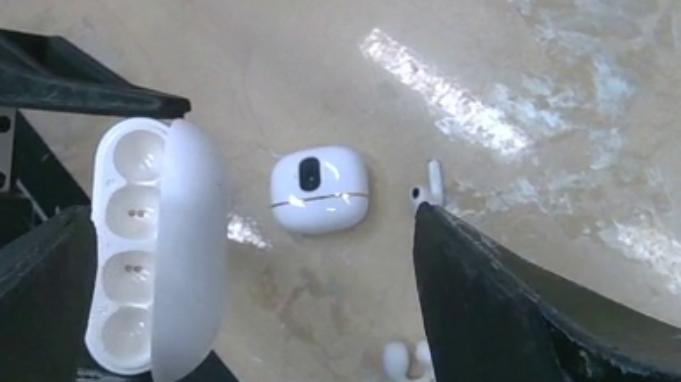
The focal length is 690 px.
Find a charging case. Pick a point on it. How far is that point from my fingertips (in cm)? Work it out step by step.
Where the fingertips would meet: pixel (252, 220), depth: about 14.9 cm
Charging case: pixel (161, 195), depth: about 17.8 cm
Ahead = object depth - fingertip depth = 17.8 - 14.9 = 2.9 cm
Right of the fingertips: about -2.4 cm
Down from the fingertips: about -0.3 cm
Distance = sqrt(ahead^2 + right^2 + down^2) = sqrt(2.9^2 + (-2.4)^2 + (-0.3)^2) = 3.8 cm
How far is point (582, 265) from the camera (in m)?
0.31
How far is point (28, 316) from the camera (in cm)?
10.4
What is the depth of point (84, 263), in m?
0.14
